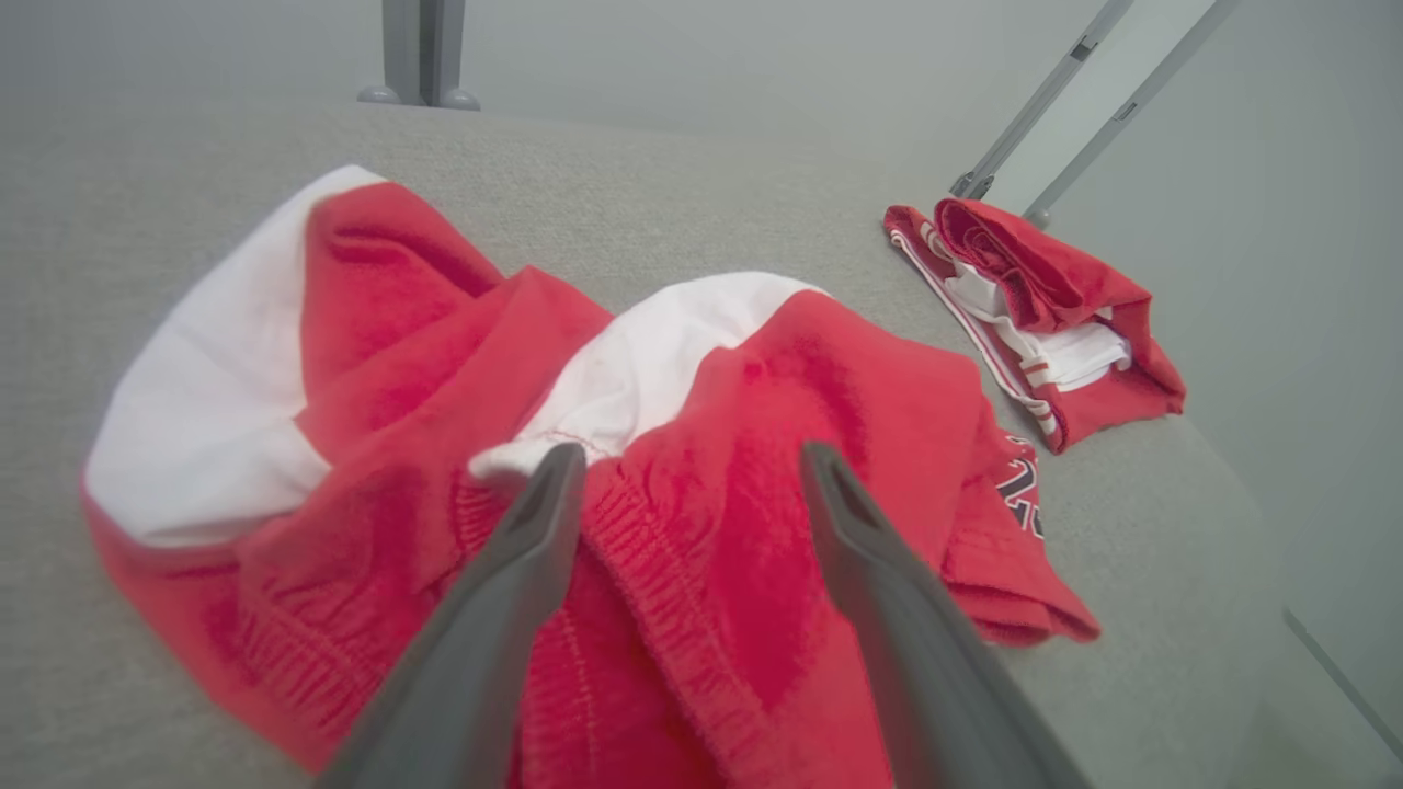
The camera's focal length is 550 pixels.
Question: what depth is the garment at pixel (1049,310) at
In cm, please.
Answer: About 30.0 centimeters.

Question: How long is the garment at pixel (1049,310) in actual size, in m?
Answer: About 0.174 meters, I think.

